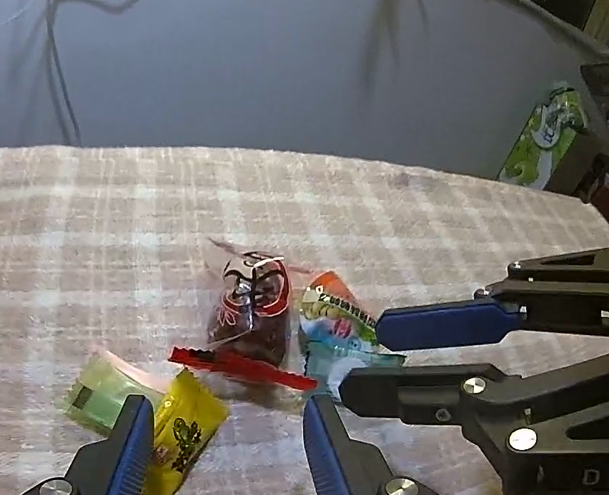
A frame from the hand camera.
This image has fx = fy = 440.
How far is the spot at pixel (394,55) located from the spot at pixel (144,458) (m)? 0.743 meters
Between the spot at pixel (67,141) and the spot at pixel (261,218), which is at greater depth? The spot at pixel (67,141)
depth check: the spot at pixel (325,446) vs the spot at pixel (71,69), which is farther The spot at pixel (71,69)
